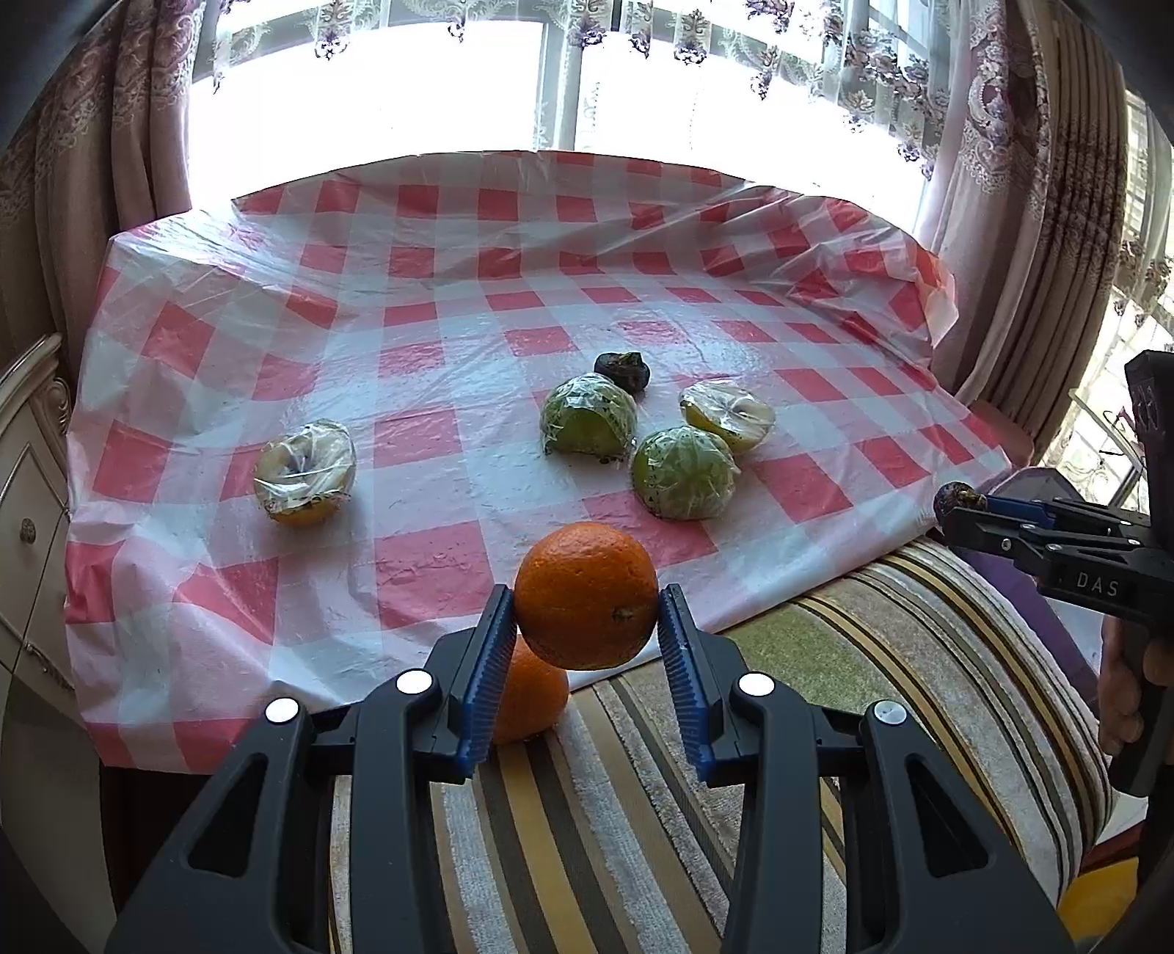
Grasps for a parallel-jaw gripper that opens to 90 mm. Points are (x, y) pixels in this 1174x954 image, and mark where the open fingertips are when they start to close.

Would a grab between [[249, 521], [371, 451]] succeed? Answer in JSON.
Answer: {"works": true}

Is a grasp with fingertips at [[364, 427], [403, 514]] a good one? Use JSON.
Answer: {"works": false, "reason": "slips"}

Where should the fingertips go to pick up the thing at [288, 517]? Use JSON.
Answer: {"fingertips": [[252, 528], [378, 464]]}

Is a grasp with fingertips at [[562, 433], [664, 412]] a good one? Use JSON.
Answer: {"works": false, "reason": "finger_hits_object"}

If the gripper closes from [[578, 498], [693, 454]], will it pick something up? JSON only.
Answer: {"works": false, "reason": "misses"}

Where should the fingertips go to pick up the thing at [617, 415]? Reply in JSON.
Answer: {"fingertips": [[532, 445], [640, 409]]}

